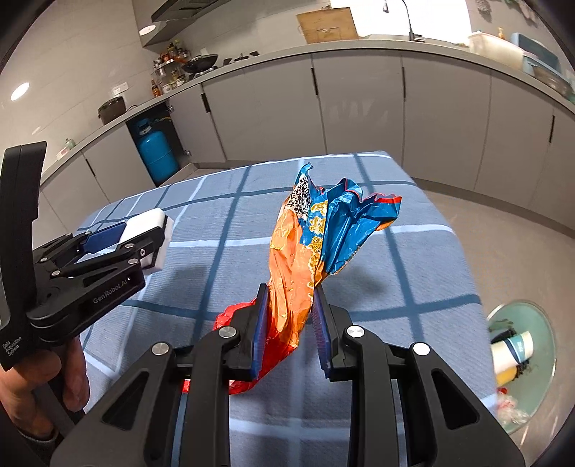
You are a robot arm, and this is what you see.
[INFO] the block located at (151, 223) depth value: 17.6 centimetres.
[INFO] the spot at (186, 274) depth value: 26.0 centimetres.
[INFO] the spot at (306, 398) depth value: 14.0 centimetres.
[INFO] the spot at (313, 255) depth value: 11.1 centimetres.
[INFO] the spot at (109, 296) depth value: 9.2 centimetres.
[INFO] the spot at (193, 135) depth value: 155.5 centimetres.
